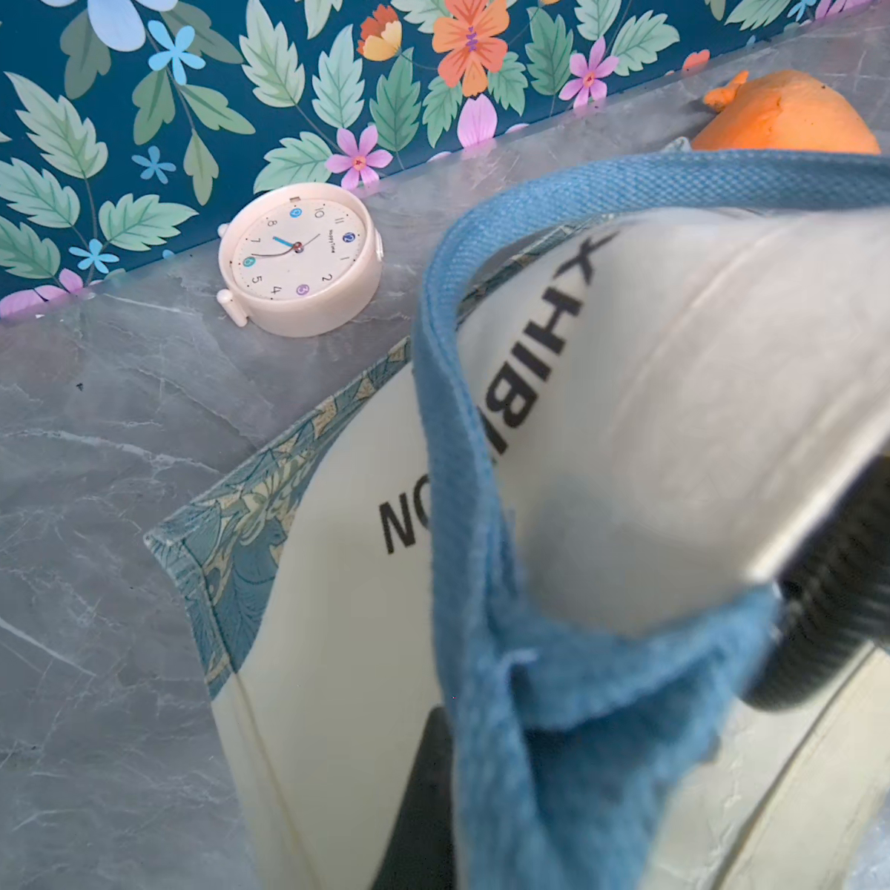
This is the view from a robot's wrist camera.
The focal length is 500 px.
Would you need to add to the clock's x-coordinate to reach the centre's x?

Yes.

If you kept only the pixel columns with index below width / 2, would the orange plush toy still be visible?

No.

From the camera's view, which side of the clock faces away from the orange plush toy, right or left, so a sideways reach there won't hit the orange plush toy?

Left.

